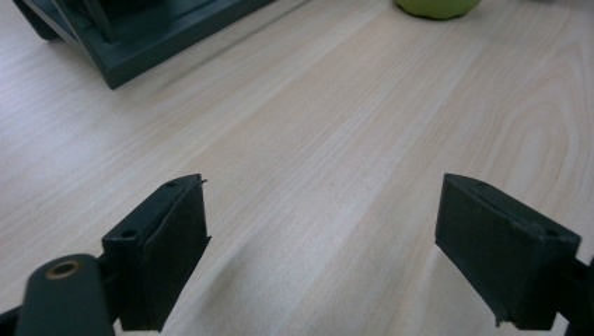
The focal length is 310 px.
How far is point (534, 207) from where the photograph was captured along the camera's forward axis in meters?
0.131

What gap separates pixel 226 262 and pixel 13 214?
9.9cm

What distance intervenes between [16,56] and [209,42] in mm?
132

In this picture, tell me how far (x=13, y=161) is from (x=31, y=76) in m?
0.077

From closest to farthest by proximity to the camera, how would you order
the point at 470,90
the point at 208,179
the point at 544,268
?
1. the point at 544,268
2. the point at 208,179
3. the point at 470,90

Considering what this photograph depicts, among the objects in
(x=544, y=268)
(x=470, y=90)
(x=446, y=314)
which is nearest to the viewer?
(x=544, y=268)

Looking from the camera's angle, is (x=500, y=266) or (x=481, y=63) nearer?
(x=500, y=266)

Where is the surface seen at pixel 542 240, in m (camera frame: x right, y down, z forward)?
(0.049, 0.014, 0.060)

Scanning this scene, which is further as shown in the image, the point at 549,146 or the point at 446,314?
the point at 549,146

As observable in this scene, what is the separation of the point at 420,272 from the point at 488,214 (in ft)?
0.165

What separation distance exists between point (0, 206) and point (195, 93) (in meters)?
0.105

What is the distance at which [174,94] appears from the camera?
0.180m

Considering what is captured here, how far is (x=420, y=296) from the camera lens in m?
0.110

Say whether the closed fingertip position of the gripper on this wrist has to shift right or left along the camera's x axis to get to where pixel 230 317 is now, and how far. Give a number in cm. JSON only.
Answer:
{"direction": "left", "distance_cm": 3.3}

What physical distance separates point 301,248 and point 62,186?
0.380 ft

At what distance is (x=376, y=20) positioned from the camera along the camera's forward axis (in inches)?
9.06

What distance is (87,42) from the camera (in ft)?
0.533

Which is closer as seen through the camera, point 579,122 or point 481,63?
point 579,122

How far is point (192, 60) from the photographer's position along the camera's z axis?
0.661 ft

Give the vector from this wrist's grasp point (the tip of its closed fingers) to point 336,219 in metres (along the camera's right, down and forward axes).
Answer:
(0.007, 0.014, 0.015)

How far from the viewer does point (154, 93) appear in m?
0.181

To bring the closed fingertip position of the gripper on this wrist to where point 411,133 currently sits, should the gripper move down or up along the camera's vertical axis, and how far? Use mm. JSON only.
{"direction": "up", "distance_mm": 25}

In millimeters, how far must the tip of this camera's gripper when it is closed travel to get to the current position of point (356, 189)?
30

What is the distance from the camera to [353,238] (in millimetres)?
123

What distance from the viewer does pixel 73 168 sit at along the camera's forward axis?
0.147m

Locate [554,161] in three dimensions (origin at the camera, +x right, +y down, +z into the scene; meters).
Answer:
(0.124, -0.003, 0.146)

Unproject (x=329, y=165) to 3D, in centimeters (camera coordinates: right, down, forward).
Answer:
(1.6, -0.1, 14.6)
